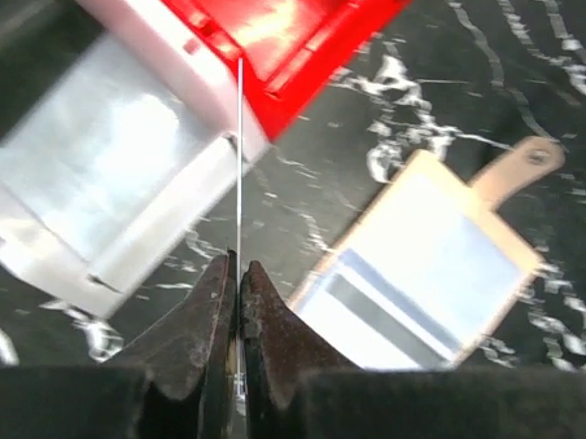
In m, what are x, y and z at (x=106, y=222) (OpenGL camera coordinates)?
(-0.100, -0.001, -0.293)

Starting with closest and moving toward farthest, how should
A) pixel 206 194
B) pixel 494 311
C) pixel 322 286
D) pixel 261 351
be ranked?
pixel 261 351, pixel 206 194, pixel 322 286, pixel 494 311

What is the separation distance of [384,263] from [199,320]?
239 mm

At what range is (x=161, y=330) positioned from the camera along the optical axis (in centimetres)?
9.4

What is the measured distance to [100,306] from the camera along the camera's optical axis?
260 millimetres

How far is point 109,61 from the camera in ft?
0.955

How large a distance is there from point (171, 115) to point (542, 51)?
0.235 meters

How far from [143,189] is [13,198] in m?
0.067

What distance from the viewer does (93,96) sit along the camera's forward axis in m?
0.290

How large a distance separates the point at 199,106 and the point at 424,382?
0.875ft

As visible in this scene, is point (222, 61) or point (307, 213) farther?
point (307, 213)

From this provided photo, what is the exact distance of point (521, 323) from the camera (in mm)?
360

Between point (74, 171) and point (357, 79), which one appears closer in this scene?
point (74, 171)

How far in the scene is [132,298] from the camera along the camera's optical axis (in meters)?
0.300

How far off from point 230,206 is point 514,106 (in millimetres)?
187

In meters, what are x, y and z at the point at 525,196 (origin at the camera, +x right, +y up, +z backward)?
(0.143, 0.015, -0.359)

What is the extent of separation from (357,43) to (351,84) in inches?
1.49

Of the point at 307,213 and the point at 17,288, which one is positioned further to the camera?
the point at 307,213

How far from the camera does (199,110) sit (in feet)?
0.967

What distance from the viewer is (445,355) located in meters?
0.337

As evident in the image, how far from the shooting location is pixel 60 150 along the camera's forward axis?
11.27 inches

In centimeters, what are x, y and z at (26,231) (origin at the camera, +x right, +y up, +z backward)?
(-12.1, -0.5, -24.5)

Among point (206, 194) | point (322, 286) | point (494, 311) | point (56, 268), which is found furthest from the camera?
point (494, 311)
